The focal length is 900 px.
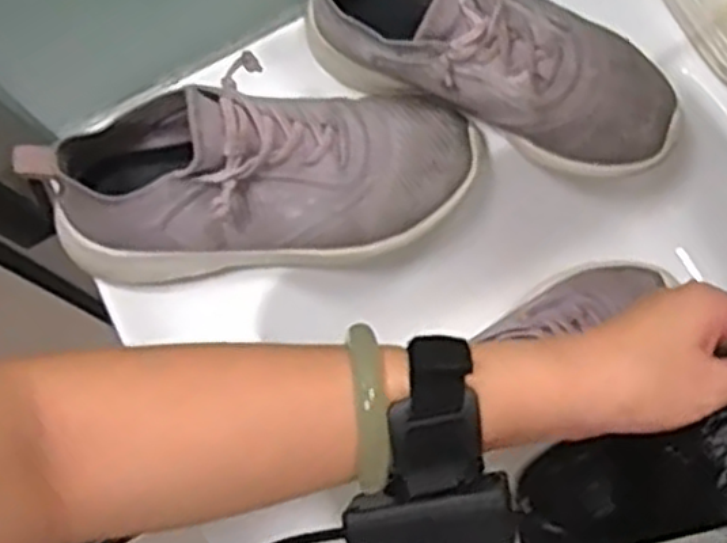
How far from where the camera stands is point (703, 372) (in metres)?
0.36

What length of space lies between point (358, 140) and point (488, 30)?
0.09 metres

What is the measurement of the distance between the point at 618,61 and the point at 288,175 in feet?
0.65

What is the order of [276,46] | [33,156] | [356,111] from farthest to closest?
[276,46] > [356,111] > [33,156]

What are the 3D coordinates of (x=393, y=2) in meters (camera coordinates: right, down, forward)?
(0.018, -0.166, 0.543)

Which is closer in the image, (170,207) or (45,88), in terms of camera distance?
(170,207)

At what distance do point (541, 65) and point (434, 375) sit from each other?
0.21 meters

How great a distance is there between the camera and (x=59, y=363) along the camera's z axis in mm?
347

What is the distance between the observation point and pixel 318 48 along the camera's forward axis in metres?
0.54

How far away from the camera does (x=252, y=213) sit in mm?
495

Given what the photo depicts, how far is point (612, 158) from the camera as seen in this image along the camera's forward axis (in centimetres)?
49.5

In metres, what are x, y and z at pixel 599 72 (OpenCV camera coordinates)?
(0.134, -0.113, 0.492)

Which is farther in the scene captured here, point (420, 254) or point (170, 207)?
point (420, 254)

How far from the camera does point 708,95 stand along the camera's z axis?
1.739ft

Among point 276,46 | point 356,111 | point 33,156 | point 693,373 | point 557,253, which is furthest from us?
point 557,253

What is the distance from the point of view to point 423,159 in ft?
1.63

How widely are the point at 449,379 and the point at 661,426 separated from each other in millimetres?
93

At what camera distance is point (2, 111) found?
0.58 metres

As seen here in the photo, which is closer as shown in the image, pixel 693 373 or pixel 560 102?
pixel 693 373

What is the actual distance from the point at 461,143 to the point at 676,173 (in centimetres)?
17.7

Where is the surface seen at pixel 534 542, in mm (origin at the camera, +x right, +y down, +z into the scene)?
(81, 126, 432)

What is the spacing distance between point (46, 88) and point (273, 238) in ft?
0.64

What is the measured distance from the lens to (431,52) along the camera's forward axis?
465 millimetres
